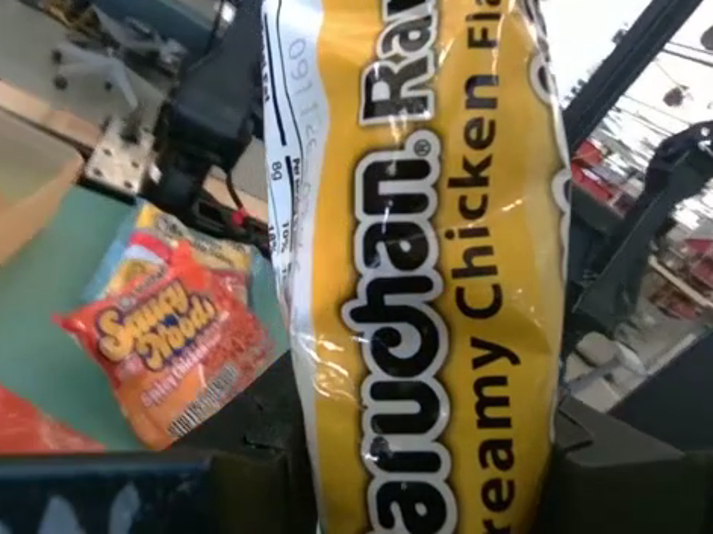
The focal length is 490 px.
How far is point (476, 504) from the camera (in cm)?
6.0
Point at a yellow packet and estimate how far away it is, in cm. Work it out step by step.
Position in the image: (420, 168)
Opposite edges: (274, 261), (563, 261)
Apparent span = 563 − 274 = 289 px
Real span ≈ 3.8 cm
Depth = focal length × real span / apparent span = 490 × 3.8 / 289 = 6.4 cm
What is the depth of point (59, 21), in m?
3.38
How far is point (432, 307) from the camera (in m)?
0.06
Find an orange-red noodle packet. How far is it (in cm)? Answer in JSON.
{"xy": [174, 338], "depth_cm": 33.3}
